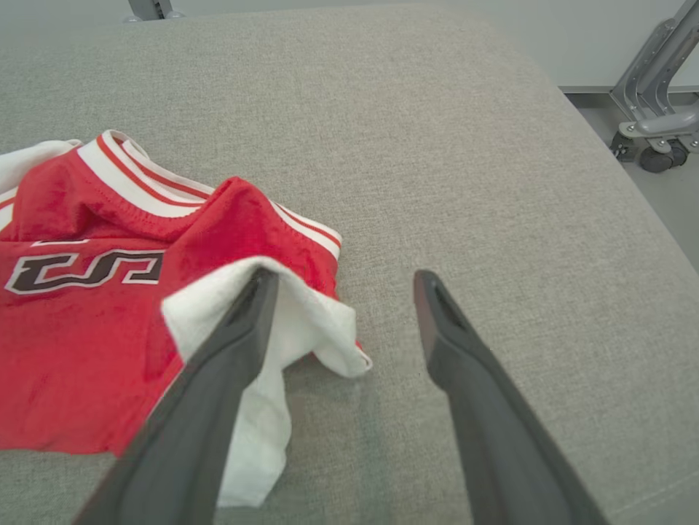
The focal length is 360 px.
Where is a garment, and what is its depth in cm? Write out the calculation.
Pixel: (30, 327)
Edge pixels: (102, 452), (147, 155)
Span in the image = √((147 − 102)² + (452 − 155)²) = 300 px
Actual span ≈ 14.2 cm
Depth = focal length × actual span / span in the image = 360 × 14.2 / 300 = 17.0 cm
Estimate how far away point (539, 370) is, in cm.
18.6
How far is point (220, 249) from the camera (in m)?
0.167
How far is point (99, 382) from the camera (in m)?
0.164
